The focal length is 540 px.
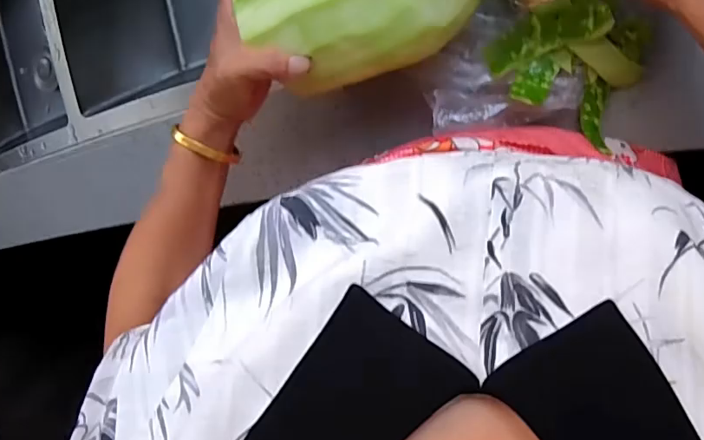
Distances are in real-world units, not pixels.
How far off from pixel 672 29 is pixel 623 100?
7.3cm

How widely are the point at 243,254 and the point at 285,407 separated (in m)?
0.076

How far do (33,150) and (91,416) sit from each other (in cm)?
48.2

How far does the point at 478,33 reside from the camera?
1.324 ft

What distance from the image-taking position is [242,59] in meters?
0.337

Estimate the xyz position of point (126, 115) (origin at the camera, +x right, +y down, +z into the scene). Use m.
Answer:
(-0.251, -0.116, 0.548)

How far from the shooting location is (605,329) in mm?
175

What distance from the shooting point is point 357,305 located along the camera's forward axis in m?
0.203

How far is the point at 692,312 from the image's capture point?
0.543 ft

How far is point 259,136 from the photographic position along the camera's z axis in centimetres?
50.1

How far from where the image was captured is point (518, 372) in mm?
166

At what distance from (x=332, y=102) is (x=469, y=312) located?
30.2 centimetres

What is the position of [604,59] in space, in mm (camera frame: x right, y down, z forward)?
(186, -124, 359)

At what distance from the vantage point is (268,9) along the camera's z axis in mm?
327

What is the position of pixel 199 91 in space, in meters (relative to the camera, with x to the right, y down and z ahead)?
(-0.112, -0.093, 0.373)

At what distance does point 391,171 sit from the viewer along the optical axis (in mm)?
235

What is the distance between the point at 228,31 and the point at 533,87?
224mm
